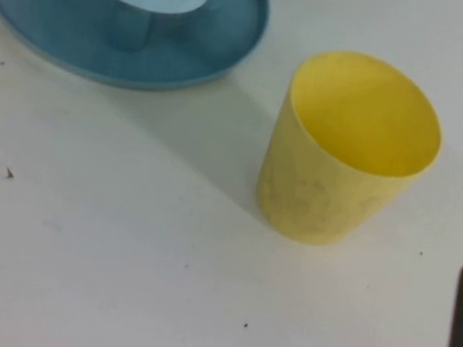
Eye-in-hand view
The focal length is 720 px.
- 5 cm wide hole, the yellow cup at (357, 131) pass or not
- no
